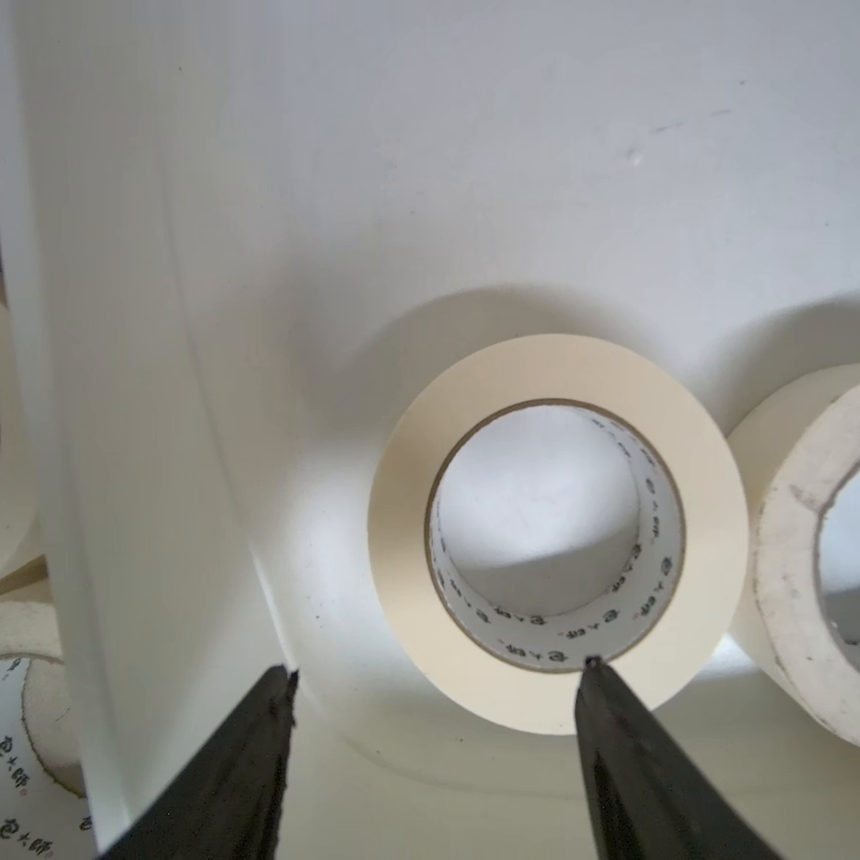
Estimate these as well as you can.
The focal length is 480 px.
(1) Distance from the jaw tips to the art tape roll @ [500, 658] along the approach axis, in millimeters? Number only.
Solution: 42
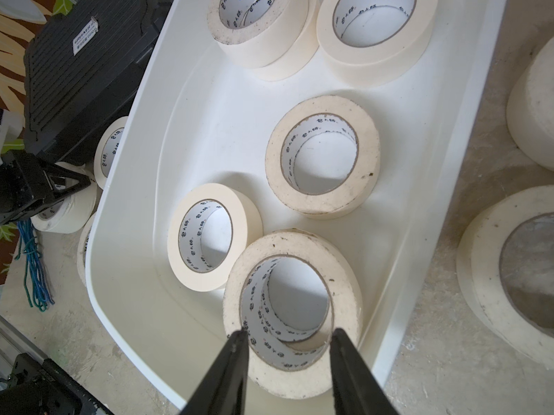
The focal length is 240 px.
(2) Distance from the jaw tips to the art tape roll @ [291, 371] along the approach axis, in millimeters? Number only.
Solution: 44
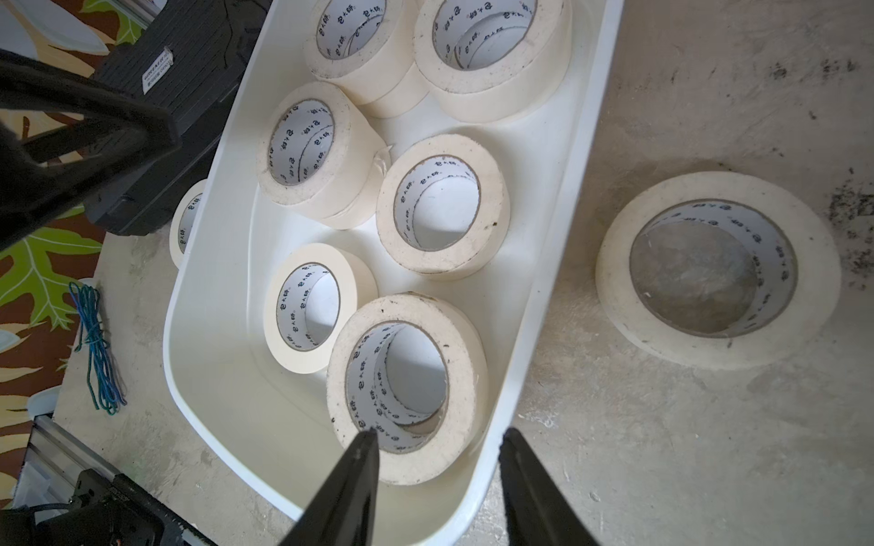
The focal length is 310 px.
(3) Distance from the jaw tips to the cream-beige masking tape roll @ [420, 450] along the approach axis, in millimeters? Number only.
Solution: 63
